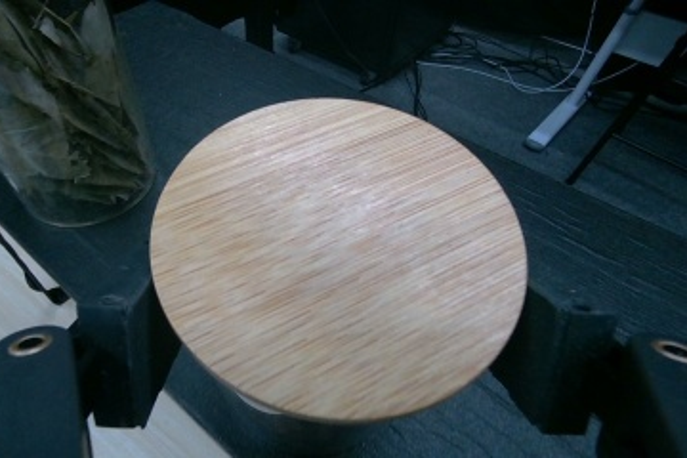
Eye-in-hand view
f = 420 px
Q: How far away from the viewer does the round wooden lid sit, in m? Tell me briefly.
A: 0.059 meters.
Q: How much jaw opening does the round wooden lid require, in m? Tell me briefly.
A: Maybe 0.055 meters.
